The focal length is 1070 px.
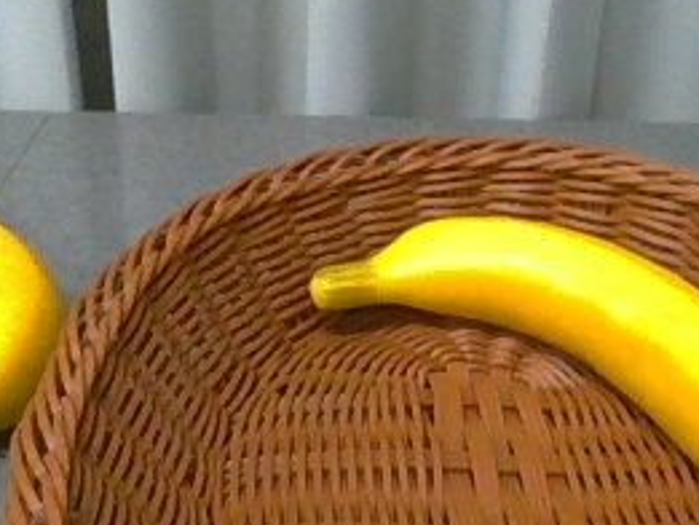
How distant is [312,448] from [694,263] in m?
0.15

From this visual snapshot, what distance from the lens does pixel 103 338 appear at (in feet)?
0.97

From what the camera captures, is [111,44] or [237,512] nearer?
[237,512]

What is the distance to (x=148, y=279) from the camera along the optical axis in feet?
1.07

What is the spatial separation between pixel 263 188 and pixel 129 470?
0.13 meters

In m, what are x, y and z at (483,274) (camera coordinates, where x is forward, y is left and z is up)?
(0.381, -0.047, -0.004)

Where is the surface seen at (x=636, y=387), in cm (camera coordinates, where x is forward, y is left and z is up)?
(34.8, -9.2, -4.0)

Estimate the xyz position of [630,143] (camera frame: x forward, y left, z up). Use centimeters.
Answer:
(61.2, -15.8, 6.7)

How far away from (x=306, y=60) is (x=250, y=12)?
44mm

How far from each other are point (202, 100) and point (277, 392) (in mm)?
323

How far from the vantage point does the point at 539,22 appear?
24.51 inches

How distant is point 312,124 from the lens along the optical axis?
2.033 ft

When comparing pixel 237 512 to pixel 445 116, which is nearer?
pixel 237 512

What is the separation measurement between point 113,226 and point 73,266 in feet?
0.14

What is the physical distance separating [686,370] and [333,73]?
0.35m

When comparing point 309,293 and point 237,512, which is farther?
point 309,293

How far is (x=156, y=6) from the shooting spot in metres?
0.61

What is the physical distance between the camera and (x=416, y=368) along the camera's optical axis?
0.38 meters

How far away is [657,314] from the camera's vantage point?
34.8 centimetres

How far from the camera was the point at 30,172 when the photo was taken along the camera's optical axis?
0.55m

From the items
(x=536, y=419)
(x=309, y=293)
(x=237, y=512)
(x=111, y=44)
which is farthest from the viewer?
(x=111, y=44)

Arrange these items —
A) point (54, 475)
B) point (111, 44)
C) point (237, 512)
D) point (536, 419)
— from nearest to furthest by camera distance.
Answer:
point (54, 475), point (237, 512), point (536, 419), point (111, 44)

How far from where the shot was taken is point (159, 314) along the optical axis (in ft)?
1.09
